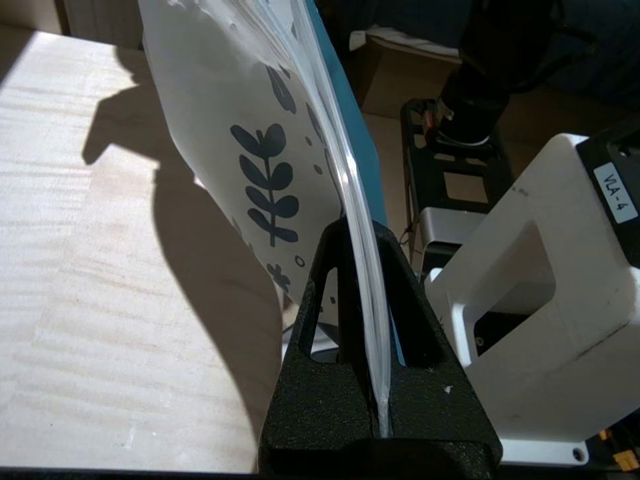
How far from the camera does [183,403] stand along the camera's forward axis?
0.713 ft

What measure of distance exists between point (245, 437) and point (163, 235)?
0.130 m

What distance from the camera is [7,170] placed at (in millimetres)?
269

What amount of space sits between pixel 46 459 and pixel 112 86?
10.34 inches

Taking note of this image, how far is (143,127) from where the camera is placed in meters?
0.317

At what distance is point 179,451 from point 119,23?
33.6 centimetres

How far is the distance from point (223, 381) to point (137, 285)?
0.243ft

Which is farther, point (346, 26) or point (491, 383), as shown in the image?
point (346, 26)

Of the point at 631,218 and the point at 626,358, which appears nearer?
the point at 631,218

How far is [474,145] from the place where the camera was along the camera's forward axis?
1.956ft

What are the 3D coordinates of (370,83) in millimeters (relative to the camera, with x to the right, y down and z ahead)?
(171, -538, 1491)

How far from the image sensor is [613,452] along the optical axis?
1.274ft

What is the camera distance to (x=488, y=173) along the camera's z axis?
1.959ft

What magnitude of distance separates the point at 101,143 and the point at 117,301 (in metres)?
0.125

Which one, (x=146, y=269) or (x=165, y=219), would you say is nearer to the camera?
(x=146, y=269)

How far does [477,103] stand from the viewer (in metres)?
0.543

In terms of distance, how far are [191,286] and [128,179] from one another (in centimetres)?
9.1

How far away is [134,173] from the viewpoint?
291mm

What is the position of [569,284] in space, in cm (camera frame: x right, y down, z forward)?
(15.0, 2.7, 26.0)

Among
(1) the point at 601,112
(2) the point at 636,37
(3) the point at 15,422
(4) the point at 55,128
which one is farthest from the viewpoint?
(1) the point at 601,112

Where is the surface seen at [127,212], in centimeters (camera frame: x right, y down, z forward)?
(-12.2, -1.7, 27.2)

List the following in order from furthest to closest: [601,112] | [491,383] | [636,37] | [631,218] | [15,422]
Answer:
[601,112] → [636,37] → [491,383] → [631,218] → [15,422]

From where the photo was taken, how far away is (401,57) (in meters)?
1.386
